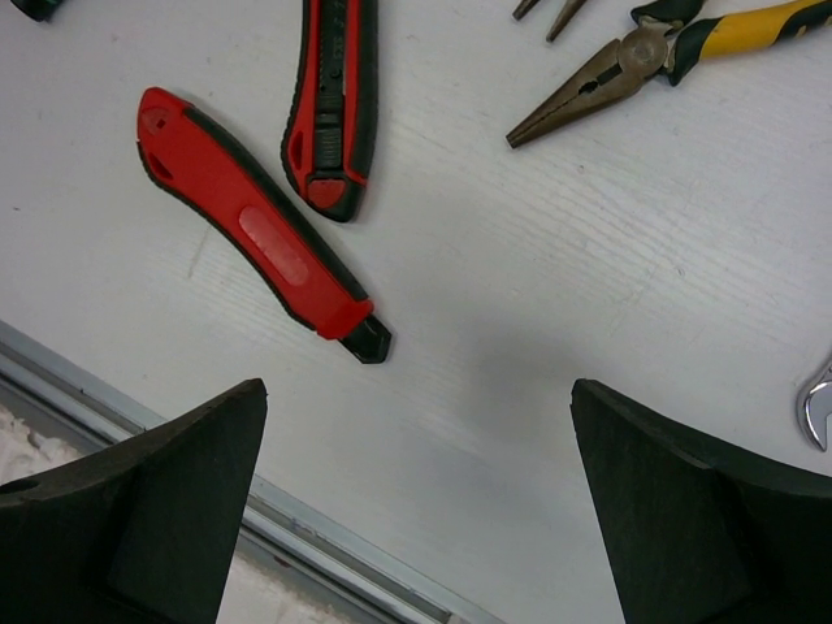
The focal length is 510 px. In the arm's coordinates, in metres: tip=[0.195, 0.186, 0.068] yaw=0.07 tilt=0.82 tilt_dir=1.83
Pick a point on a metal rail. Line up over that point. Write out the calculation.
Metal rail: pixel (325, 546)
Where the gripper would land: (455, 359)
Gap right in the image ≈ -0.067 m
Gap up in the image ≈ -0.096 m
Image right, in the arm's axes = (cos(yaw), sin(yaw)) = (cos(0.07), sin(0.07)) = (0.998, 0.070)
Image up, in the arm's axes = (-sin(yaw), cos(yaw)) = (-0.070, 0.998)
Move = gap right * image right + gap up * image up = -0.067 * (0.998, 0.070) + (-0.096) * (-0.070, 0.998) = (-0.060, -0.100) m
Goal = tip + move = (0.195, 0.186) + (-0.060, -0.100) = (0.135, 0.086) m
Length of the move = sqrt((-0.060)^2 + (-0.100)^2) = 0.117 m
Already lined up (within 0.02 m)? 0.117 >= 0.02, so no
